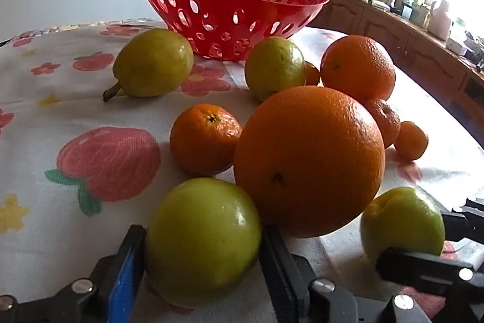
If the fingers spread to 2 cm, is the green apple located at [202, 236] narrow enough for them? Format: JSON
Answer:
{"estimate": false}
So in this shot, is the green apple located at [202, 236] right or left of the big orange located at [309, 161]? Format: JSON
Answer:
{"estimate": "left"}
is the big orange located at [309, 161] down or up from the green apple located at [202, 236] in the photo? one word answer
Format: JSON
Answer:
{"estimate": "up"}
